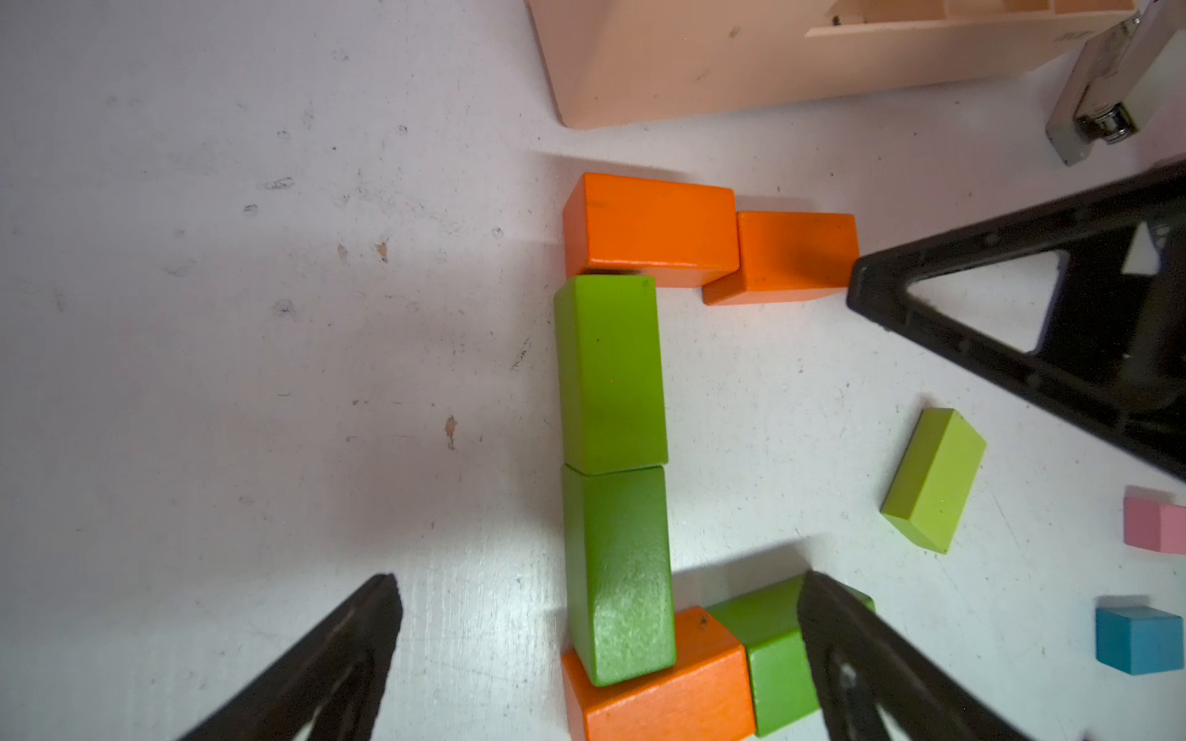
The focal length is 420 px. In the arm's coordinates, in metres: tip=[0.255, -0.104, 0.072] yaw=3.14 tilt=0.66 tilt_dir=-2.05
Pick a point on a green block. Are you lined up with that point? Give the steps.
Green block: pixel (607, 312)
Going straight down, the gripper lands at: (540, 531)
Offset right in the picture ≈ 0.015 m
Offset up in the picture ≈ 0.069 m
Picture right, in the arm's axes = (cos(yaw), sin(yaw)) = (cos(3.14), sin(3.14)) = (-1.000, 0.002)
Picture up, in the arm's axes = (-sin(yaw), cos(yaw)) = (-0.002, -1.000)
Move = offset right × picture right + offset up × picture up = 0.015 × (-1.000, 0.002) + 0.069 × (-0.002, -1.000) = (-0.015, -0.069) m
Target = tip + move = (0.255, -0.104) + (-0.015, -0.069) = (0.240, -0.173) m
Distance to move = √((-0.015)² + (-0.069)²) = 0.071 m
Lined up (within 0.02 m)? 0.071 ≥ 0.02, so no
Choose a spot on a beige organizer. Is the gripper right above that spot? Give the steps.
Beige organizer: pixel (644, 60)
Going straight down, the gripper lands at: (540, 531)
Offset right in the picture ≈ 0.023 m
Offset up in the picture ≈ 0.143 m
Picture right, in the arm's axes = (cos(yaw), sin(yaw)) = (cos(3.14), sin(3.14)) = (-1.000, 0.002)
Picture up, in the arm's axes = (-sin(yaw), cos(yaw)) = (-0.002, -1.000)
Move = offset right × picture right + offset up × picture up = 0.023 × (-1.000, 0.002) + 0.143 × (-0.002, -1.000) = (-0.023, -0.143) m
Target = tip + move = (0.255, -0.104) + (-0.023, -0.143) = (0.232, -0.247) m
Distance to move = √((-0.023)² + (-0.143)²) = 0.145 m
Lined up (within 0.02 m)? 0.145 ≥ 0.02, so no
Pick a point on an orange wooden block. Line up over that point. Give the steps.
Orange wooden block: pixel (800, 251)
Going straight down, the gripper lands at: (540, 531)
Offset right in the picture ≈ 0.093 m
Offset up in the picture ≈ 0.096 m
Picture right, in the arm's axes = (cos(yaw), sin(yaw)) = (cos(3.14), sin(3.14)) = (-1.000, 0.002)
Picture up, in the arm's axes = (-sin(yaw), cos(yaw)) = (-0.002, -1.000)
Move = offset right × picture right + offset up × picture up = 0.093 × (-1.000, 0.002) + 0.096 × (-0.002, -1.000) = (-0.093, -0.096) m
Target = tip + move = (0.255, -0.104) + (-0.093, -0.096) = (0.162, -0.200) m
Distance to move = √((-0.093)² + (-0.096)²) = 0.134 m
Lined up to begin with (within 0.02 m)? 0.134 ≥ 0.02, so no
